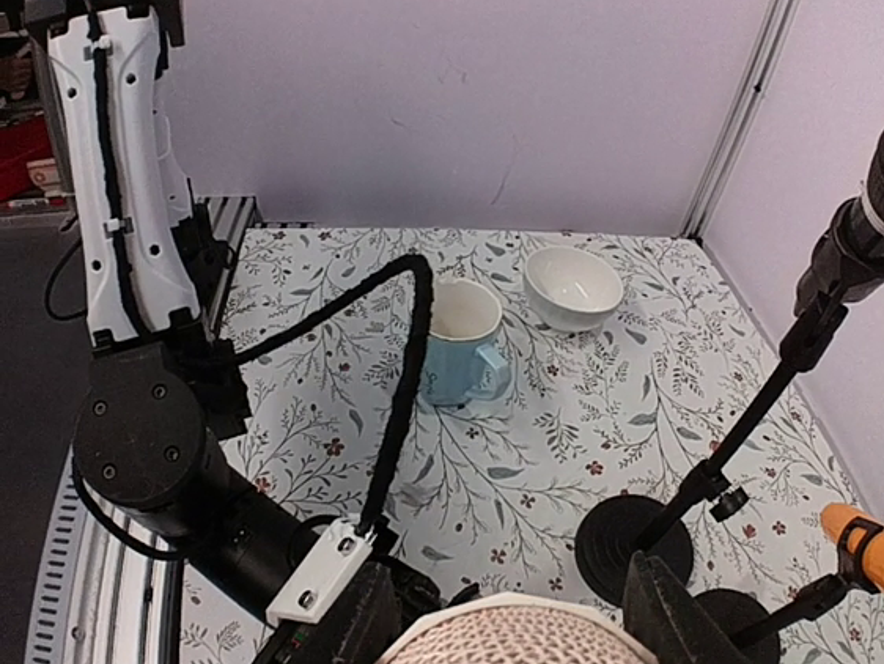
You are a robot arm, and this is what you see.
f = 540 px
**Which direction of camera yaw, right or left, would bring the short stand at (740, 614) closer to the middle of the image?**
right

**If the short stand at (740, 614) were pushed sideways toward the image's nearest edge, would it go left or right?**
right

